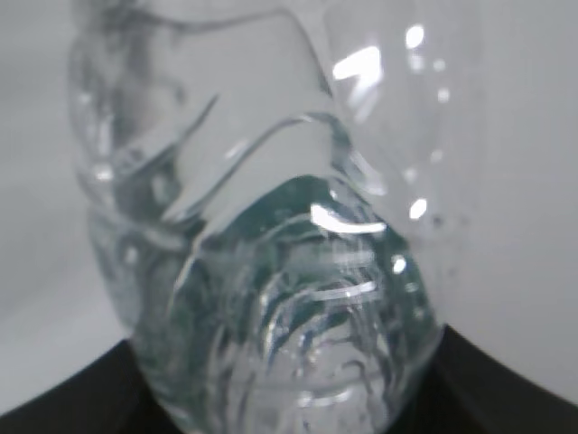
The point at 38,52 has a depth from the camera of 25 centimetres.
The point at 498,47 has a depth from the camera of 32 centimetres.
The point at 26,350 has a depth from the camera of 25 centimetres.
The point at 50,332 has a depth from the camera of 25 centimetres.
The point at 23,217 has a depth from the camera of 25 centimetres.
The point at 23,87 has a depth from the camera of 25 centimetres.
